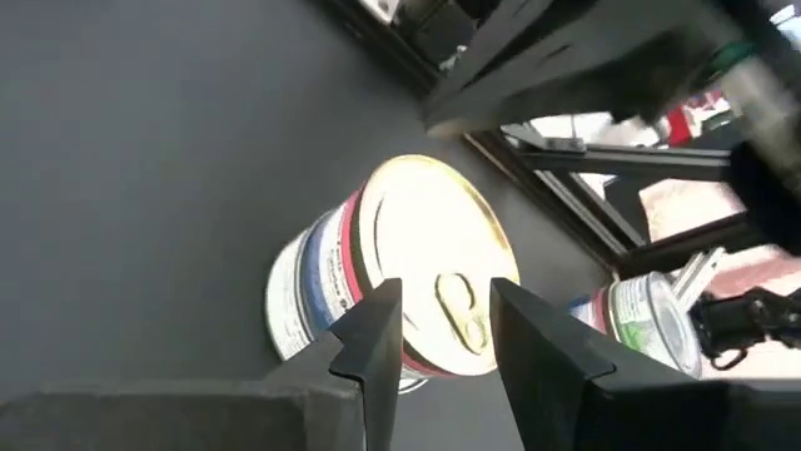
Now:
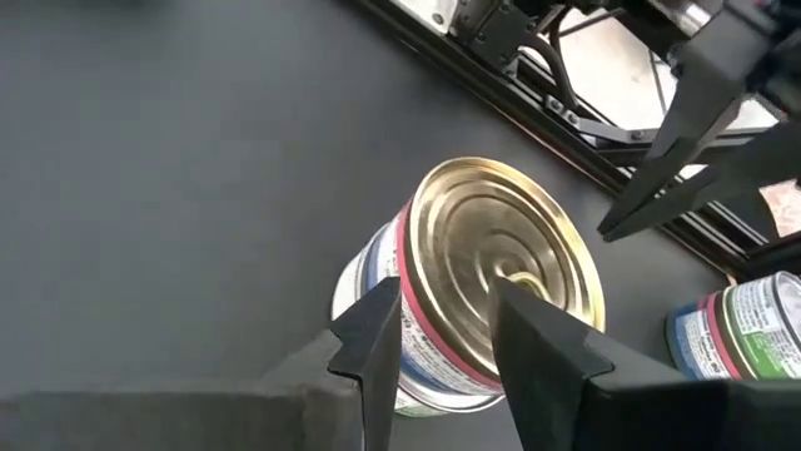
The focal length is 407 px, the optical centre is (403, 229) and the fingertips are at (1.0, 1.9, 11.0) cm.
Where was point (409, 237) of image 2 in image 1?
[358, 230]
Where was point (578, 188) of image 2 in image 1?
[501, 187]
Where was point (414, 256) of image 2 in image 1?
[363, 248]
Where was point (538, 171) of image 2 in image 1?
[468, 168]
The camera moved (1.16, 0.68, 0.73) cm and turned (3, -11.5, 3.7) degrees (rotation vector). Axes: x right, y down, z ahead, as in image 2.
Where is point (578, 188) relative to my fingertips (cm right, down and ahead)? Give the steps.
Match in image 1: (501, 187)
Lens distortion: small, but the shift is too small to rely on once the turn is undone
Estimated depth ~ 33.0 cm
Right of the camera = (x - centre x) * depth / focal length = (578 - 403) * 33.0 / 407 = 14.2 cm
Down from the camera = (y - centre y) * depth / focal length = (188 - 229) * 33.0 / 407 = -3.3 cm
From the fingertips = (right, down, depth) - fingertips = (14.2, -3.3, 33.0) - (1.0, 1.9, 11.0) = (13.2, -5.2, 22.0) cm
If I closed now, would that point be between the fingertips? no
